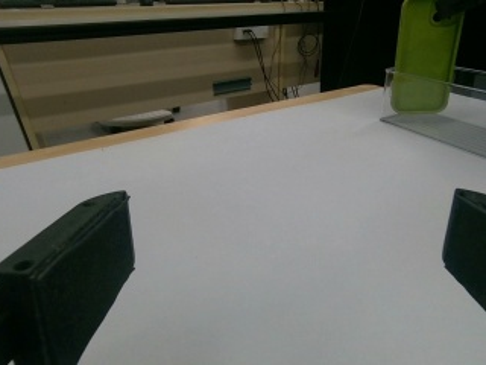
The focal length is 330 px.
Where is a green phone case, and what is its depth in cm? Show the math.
Location: (430, 35)
Edges: (397, 53), (454, 61)
Apparent size = √((454 - 397)² + (61 - 53)²) = 58 px
Physical size ≈ 7.8 cm
Distance = focal length · physical size / apparent size = 330 · 7.8 / 58 = 44.4 cm
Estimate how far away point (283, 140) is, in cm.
43.1
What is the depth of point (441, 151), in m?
0.395
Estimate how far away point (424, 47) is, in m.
0.446
